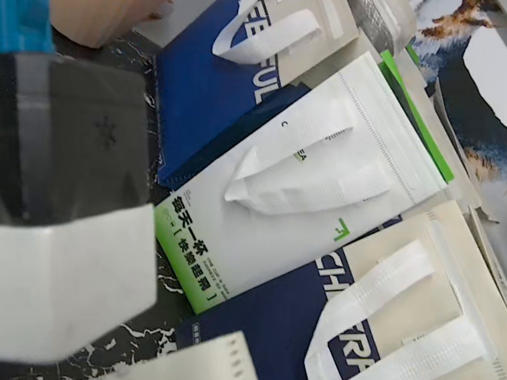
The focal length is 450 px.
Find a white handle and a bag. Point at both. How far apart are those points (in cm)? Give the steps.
White handle: at (451, 346), depth ≈ 29.2 cm
Bag: at (336, 165), depth ≈ 37.2 cm
Gap in the image plane ≈ 13.0 cm
Depth gap = 37.2 - 29.2 = 8.0 cm
Straight-line distance = sqrt(gap in the image plane^2 + depth gap^2) = sqrt(13.0^2 + 8.0^2) = 15.3 cm
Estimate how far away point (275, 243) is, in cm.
40.0
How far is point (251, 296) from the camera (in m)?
0.381
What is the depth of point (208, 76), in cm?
49.9
